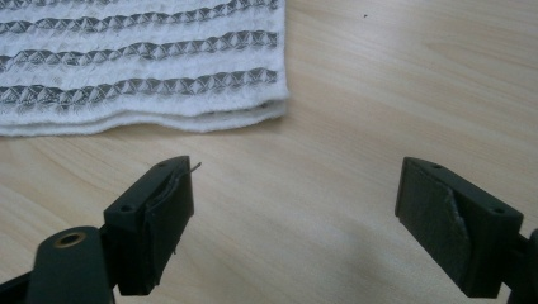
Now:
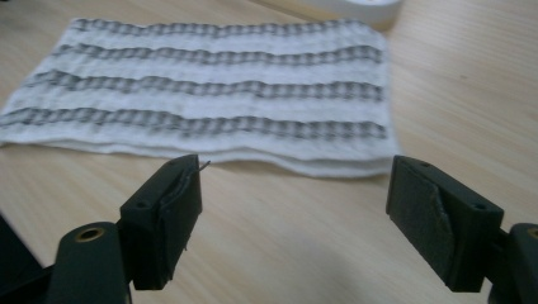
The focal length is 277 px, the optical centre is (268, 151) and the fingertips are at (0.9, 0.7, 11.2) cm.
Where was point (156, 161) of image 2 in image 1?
[33, 140]
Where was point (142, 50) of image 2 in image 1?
[17, 23]
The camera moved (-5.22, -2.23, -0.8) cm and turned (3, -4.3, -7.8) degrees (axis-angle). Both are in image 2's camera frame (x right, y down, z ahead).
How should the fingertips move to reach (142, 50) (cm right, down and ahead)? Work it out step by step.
Same point in image 1: (17, 23)
Lens distortion: small
Corrected for the turn = (17, 23) rotated by (-3, 4.3, 7.8) degrees = (74, 18)
Disparity in x = 74 − 142 = -68 px
Pixels from centre = 74 − 268 = -194 px
Depth = (focal length × move right − pixels from centre × move ahead) / disparity = (277 × (-5.22) − (-194) × (-0.8)) / (-68) = (-1445.94 − 155.2) / (-68) = -1601.14 / (-68) = 23.5 cm
Right of the camera ≈ -10.8 cm
Down from the camera ≈ -8.7 cm
Offset = (right, down, depth) − fingertips = (-10.8, -8.7, 23.5) − (0.9, 0.7, 11.2) = (-11.7, -9.4, 12.3) cm
Would the fingertips close on that exact spot? no
